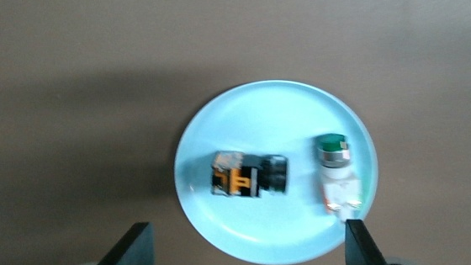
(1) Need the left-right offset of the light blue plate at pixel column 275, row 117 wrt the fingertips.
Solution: right by 1.3 centimetres
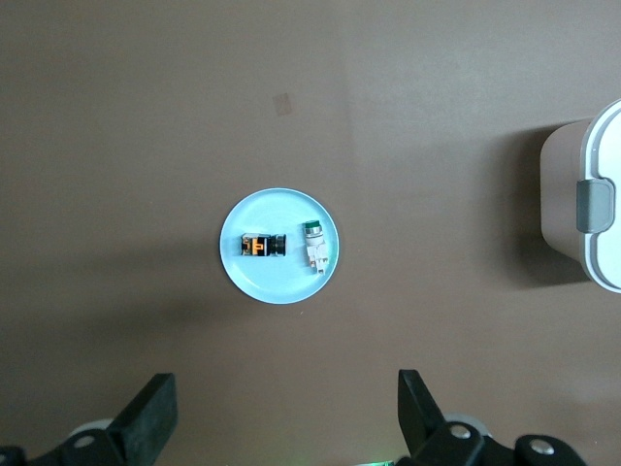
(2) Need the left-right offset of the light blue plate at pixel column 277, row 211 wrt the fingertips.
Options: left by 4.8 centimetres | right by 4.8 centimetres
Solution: left by 4.8 centimetres
